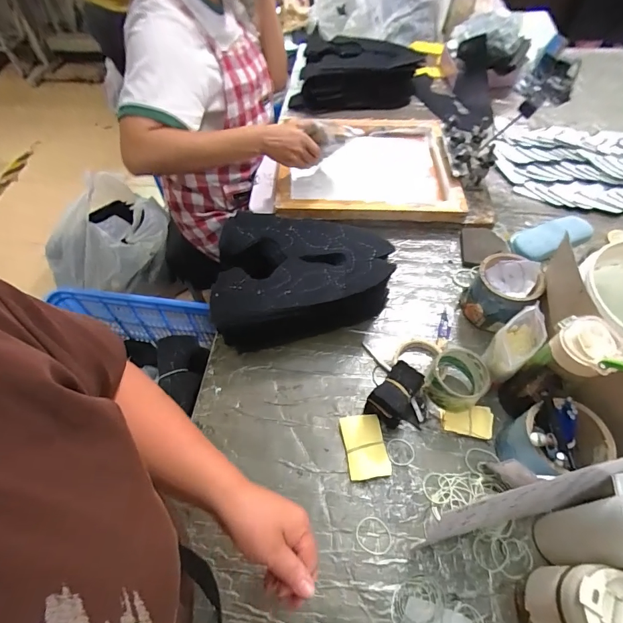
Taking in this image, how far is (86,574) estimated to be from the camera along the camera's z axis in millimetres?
223

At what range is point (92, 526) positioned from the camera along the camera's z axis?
0.234 meters

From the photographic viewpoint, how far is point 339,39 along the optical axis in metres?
1.144

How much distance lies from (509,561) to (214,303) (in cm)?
55.9

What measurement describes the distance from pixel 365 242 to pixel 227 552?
0.522 m

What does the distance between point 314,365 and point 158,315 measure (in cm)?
53.8

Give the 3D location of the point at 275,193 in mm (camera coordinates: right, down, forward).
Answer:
(-80, -262, 841)

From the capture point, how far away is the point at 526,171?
94.1 centimetres

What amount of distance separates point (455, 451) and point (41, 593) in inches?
21.25

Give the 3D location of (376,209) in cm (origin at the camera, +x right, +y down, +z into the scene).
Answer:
(14.1, -22.1, 81.6)

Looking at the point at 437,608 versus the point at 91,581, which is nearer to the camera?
the point at 91,581

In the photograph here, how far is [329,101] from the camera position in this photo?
1.076 m

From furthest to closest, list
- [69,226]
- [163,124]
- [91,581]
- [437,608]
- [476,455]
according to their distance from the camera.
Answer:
[69,226] > [163,124] > [476,455] > [437,608] > [91,581]

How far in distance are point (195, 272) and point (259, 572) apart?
0.817 metres

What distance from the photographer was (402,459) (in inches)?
22.86

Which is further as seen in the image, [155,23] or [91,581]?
[155,23]

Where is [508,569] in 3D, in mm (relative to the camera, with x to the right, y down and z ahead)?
(260, 340, 498)

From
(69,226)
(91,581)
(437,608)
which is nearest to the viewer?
(91,581)

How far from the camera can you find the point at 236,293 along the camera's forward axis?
61.4 cm

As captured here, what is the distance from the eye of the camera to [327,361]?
26.61 inches

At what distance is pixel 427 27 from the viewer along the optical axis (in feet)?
4.705

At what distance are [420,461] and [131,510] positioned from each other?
0.444m
